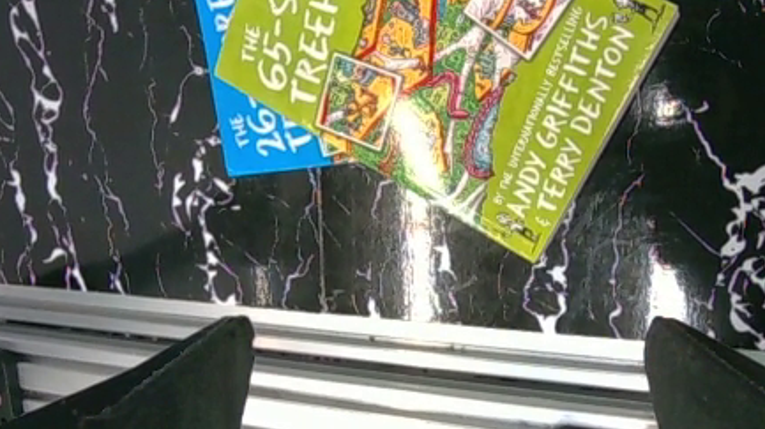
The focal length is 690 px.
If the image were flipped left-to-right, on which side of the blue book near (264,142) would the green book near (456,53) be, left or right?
left
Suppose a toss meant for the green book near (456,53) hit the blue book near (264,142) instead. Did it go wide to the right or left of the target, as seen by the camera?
left
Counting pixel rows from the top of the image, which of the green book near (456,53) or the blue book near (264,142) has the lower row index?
the green book
